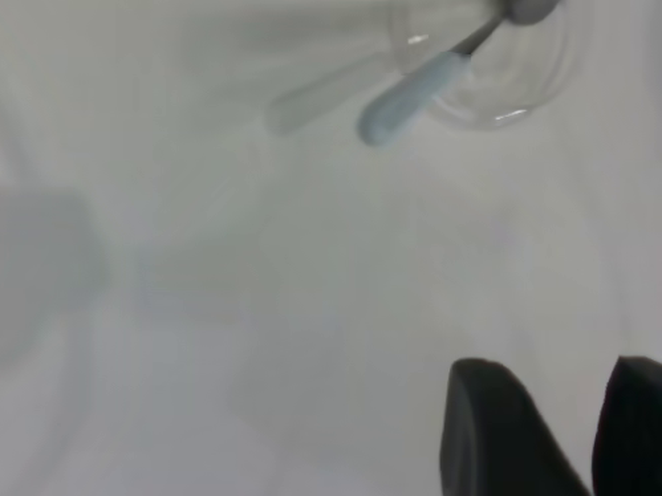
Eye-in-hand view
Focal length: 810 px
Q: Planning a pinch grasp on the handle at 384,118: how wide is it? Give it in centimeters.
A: 1.4
